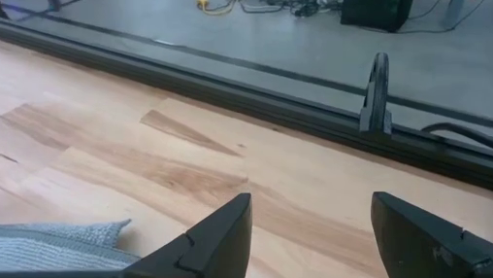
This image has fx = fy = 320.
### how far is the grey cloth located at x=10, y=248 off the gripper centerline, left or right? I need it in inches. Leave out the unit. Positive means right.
-6.2

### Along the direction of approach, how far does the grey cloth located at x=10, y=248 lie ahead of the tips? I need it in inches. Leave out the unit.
1.7

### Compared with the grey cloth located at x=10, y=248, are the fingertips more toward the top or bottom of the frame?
top

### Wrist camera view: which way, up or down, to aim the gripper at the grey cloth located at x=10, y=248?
down

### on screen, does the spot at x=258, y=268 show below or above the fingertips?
below

